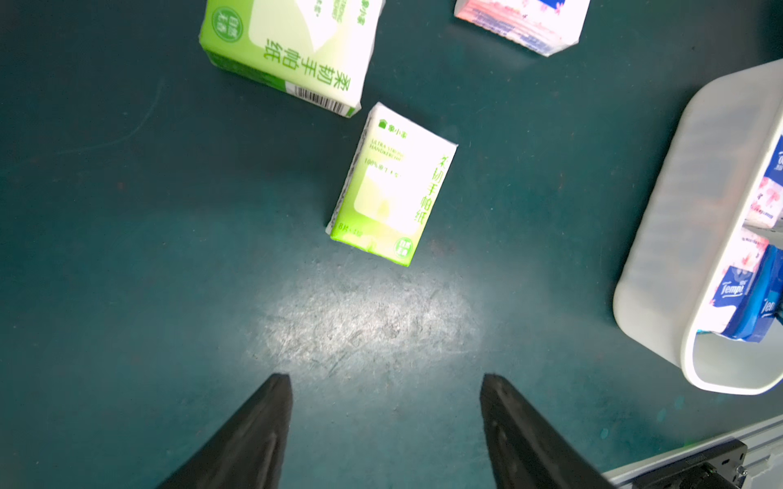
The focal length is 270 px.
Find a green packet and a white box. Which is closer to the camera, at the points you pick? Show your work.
Green packet: pixel (392, 186), depth ≈ 15.0 cm
White box: pixel (694, 221), depth ≈ 19.8 cm
Compare the depths: 15.0 < 19.8
Answer: green packet
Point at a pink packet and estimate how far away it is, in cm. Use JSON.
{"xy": [520, 21], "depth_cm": 15.6}
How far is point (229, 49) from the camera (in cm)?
12.0
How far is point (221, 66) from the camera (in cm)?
13.7
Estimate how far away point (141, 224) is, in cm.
14.5
